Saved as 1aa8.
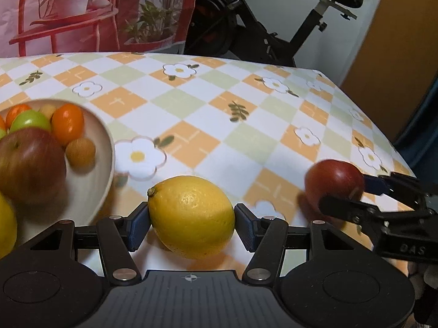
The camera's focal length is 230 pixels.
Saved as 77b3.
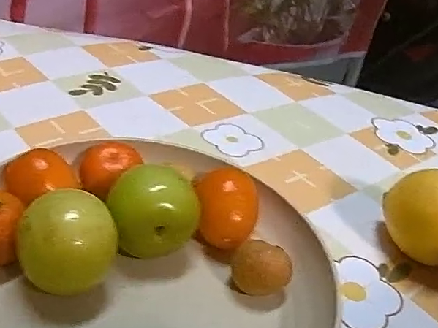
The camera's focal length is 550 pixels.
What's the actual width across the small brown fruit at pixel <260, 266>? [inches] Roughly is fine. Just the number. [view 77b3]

1

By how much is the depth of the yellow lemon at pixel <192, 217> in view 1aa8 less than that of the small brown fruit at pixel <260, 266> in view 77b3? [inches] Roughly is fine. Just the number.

5

